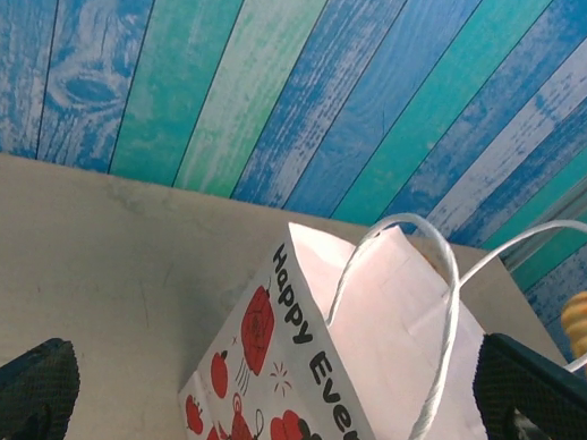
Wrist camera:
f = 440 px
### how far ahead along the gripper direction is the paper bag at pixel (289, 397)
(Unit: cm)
about 11 cm

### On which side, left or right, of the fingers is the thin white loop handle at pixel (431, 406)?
right

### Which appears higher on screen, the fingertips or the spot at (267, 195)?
the spot at (267, 195)

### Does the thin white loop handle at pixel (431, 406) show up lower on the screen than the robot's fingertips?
yes

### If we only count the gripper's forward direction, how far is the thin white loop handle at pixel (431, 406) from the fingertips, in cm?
about 4 cm

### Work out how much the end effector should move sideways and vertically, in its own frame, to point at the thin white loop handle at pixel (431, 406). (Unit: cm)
right by 6 cm; down by 6 cm

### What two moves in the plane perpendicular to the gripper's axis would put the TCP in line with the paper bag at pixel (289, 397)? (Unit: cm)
right by 1 cm; down by 15 cm

